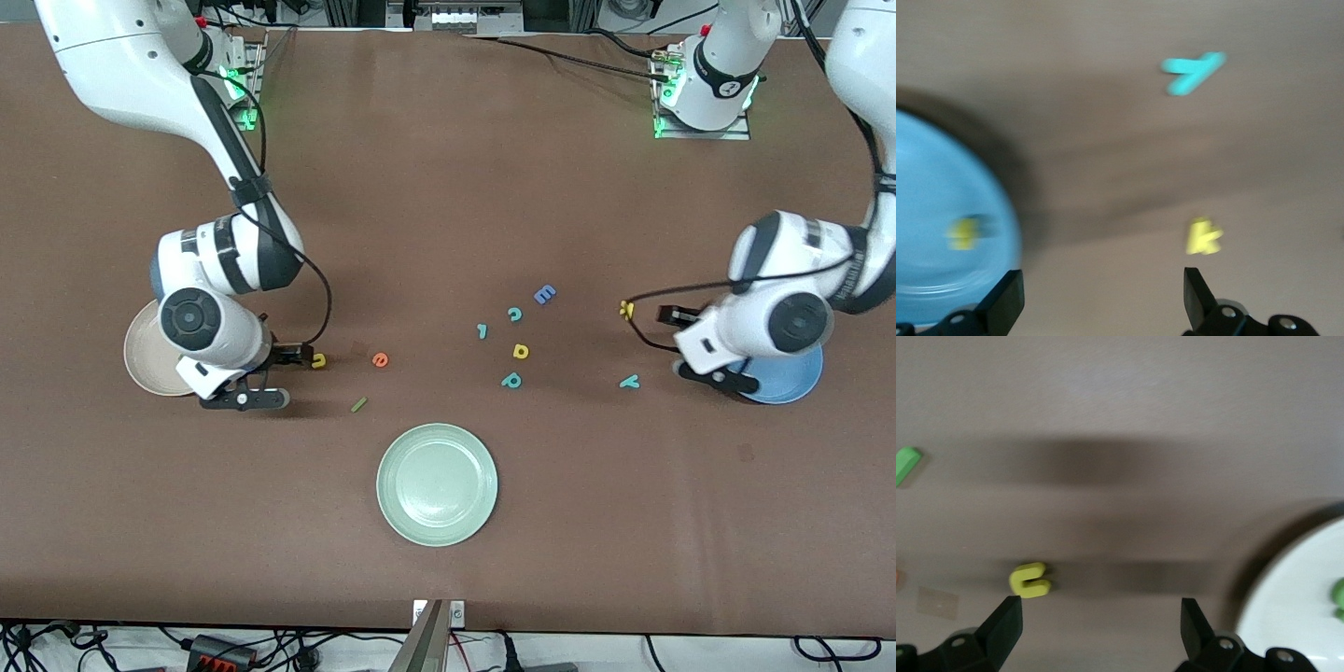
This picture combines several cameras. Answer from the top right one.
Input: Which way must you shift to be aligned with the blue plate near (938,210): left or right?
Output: left
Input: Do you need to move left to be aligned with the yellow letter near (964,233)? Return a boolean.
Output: true
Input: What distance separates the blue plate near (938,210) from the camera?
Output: about 8.3 in
